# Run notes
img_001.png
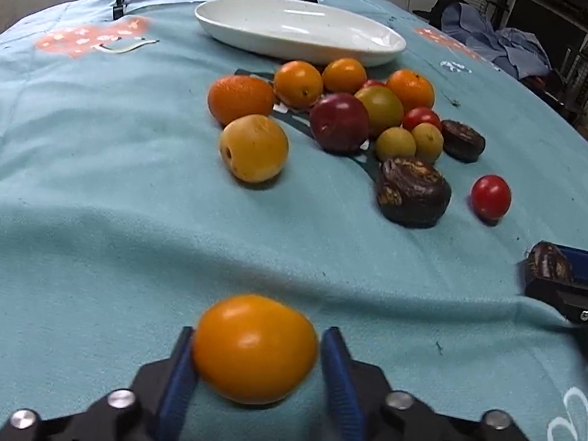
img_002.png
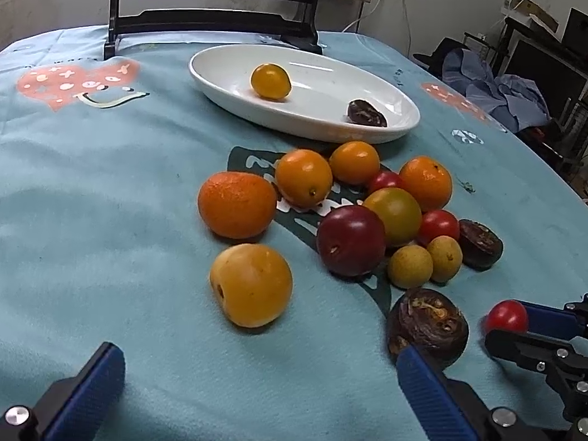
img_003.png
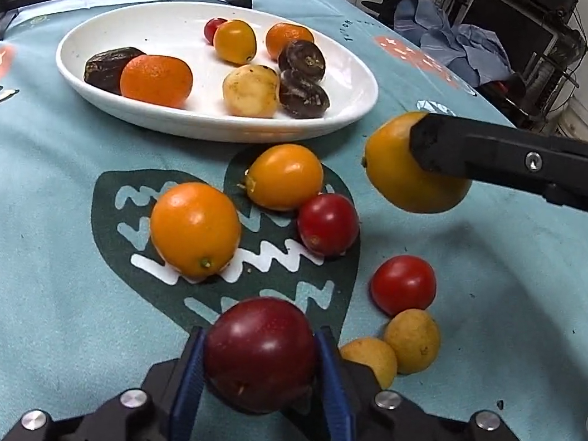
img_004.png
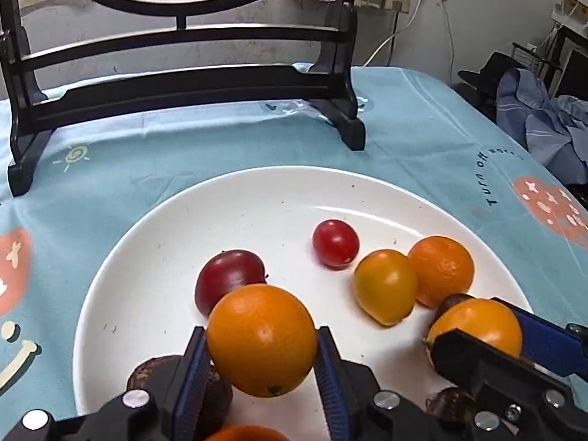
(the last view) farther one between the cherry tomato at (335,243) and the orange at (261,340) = The cherry tomato.
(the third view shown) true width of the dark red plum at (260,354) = 3.7 cm.
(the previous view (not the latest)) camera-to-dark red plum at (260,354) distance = 9.9 cm.
